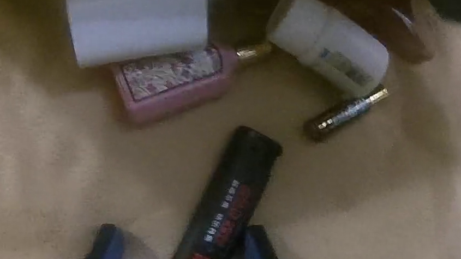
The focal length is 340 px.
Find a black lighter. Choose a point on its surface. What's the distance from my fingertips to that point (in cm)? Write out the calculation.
Where the fingertips would meet: pixel (180, 231), depth: about 13.1 cm
Black lighter: pixel (216, 229), depth: about 11.2 cm
Forward = object depth - fingertip depth = 11.2 - 13.1 = -1.9 cm
Right of the fingertips: about 1.2 cm
Down from the fingertips: about -0.5 cm
Distance = sqrt(forward^2 + right^2 + down^2) = sqrt((-1.9)^2 + 1.2^2 + (-0.5)^2) = 2.3 cm
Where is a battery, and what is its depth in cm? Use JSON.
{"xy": [345, 114], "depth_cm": 12.5}
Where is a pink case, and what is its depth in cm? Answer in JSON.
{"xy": [172, 84], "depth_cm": 11.4}
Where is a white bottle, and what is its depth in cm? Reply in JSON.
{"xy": [330, 42], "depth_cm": 11.0}
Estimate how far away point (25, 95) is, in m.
0.12
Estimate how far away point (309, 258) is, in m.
0.12
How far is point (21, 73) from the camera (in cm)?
11.7
